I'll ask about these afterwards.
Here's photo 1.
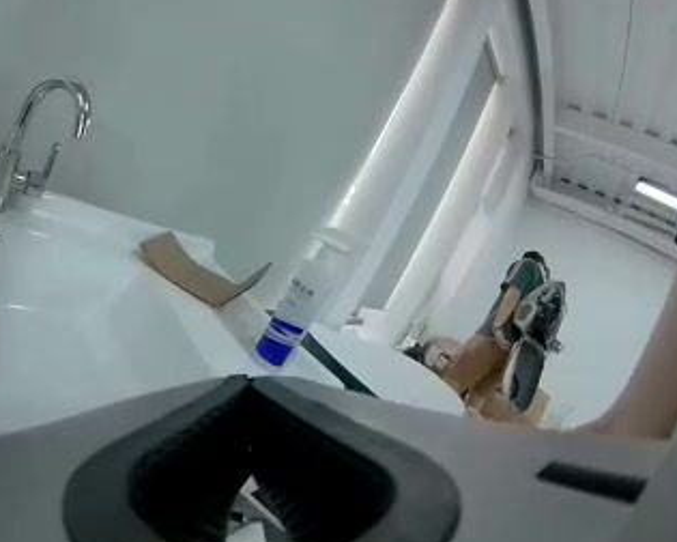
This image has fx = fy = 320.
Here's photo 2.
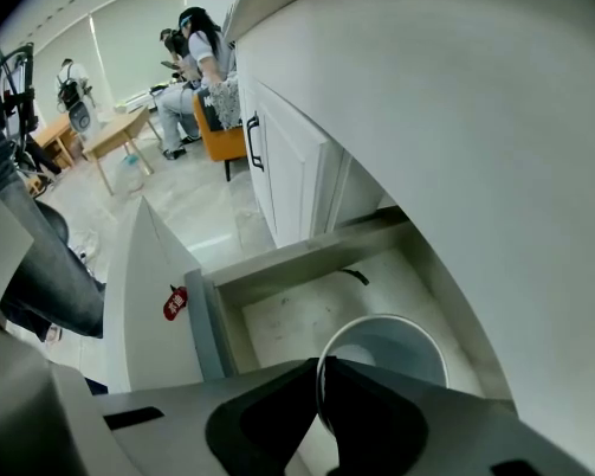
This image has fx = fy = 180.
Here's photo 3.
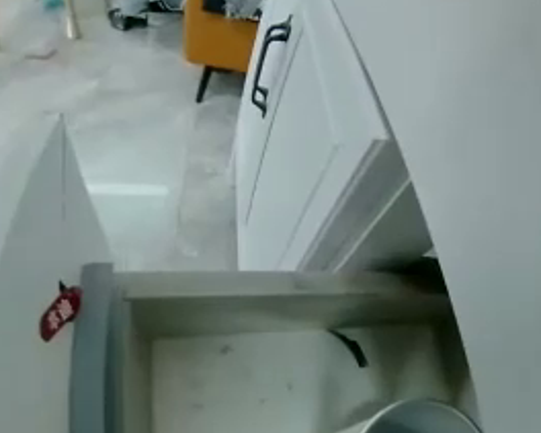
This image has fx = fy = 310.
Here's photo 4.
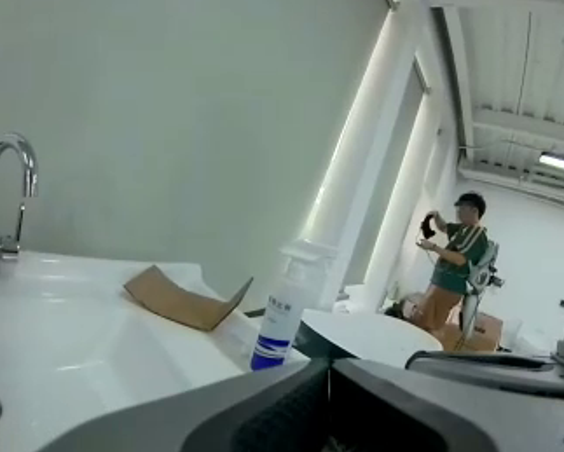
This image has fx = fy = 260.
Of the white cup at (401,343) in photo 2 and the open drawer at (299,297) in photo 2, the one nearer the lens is the white cup.
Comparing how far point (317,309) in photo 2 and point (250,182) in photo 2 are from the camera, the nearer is point (317,309) in photo 2.
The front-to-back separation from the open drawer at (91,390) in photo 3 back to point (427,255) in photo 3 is 7.7 centimetres.
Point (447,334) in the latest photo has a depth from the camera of 199.0 centimetres.
